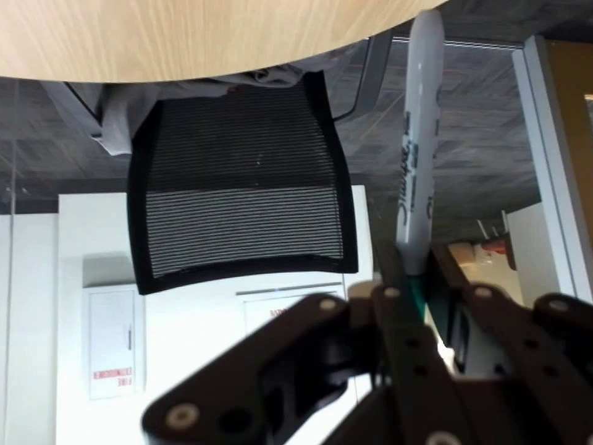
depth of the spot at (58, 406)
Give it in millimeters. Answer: 2626
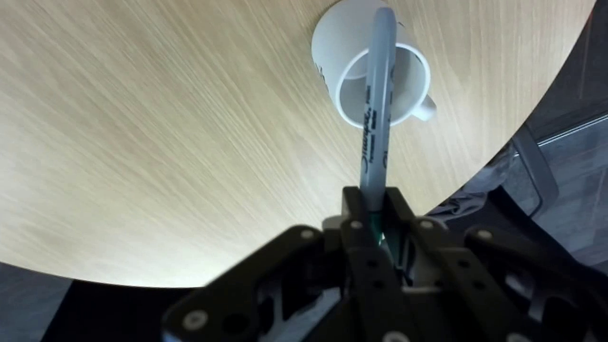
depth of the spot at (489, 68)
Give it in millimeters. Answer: 438
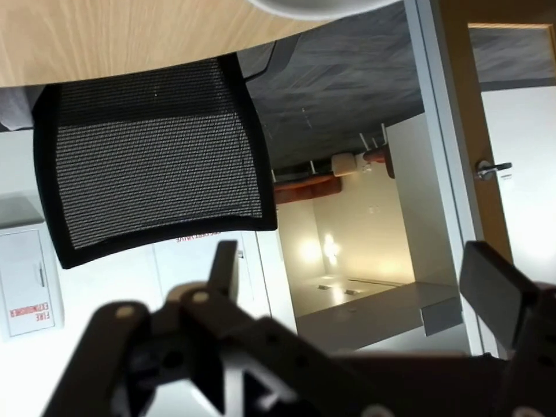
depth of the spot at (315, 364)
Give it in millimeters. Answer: 85
